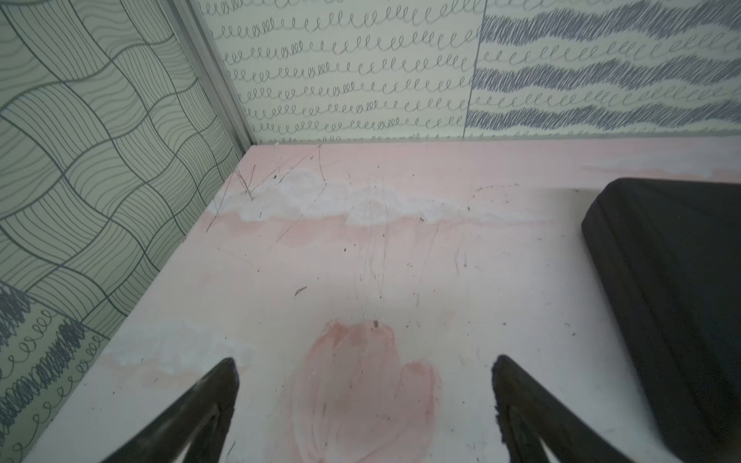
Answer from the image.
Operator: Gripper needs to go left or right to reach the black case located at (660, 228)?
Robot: Right
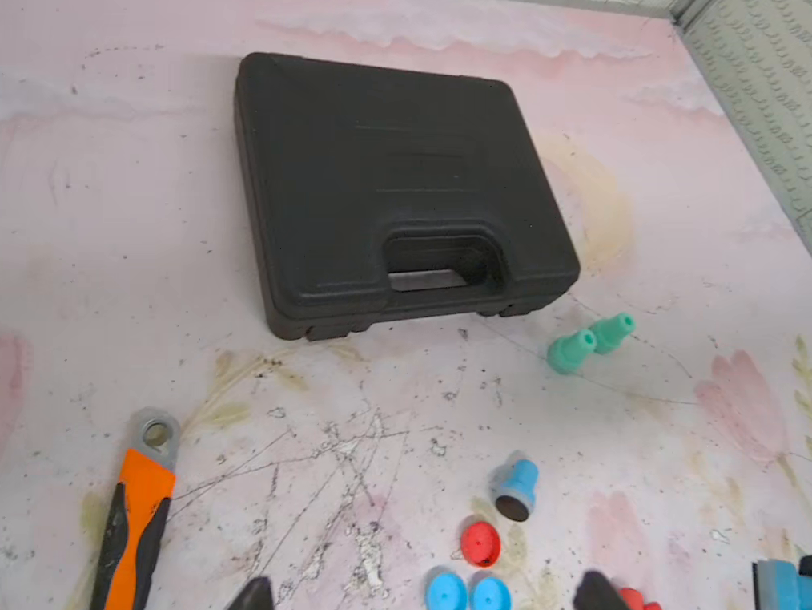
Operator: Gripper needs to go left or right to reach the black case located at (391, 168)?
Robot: Left
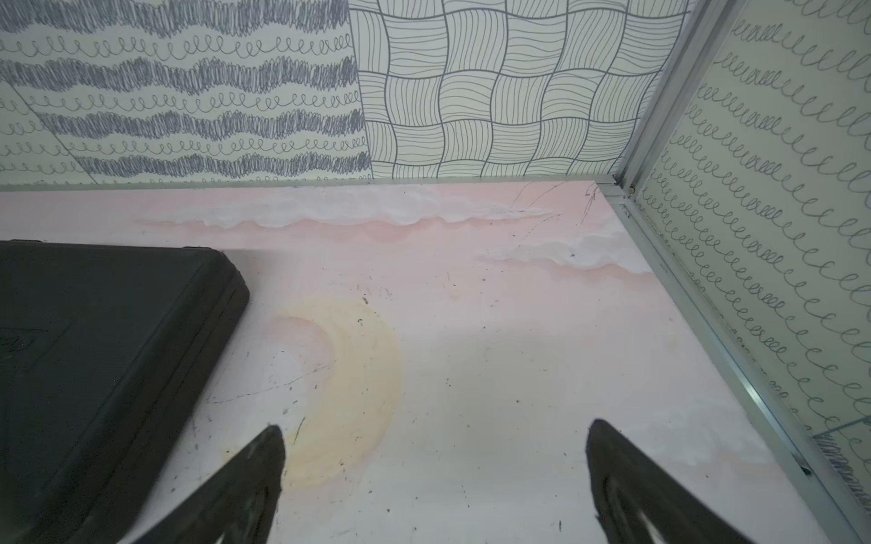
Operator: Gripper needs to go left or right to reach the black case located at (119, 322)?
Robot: Left
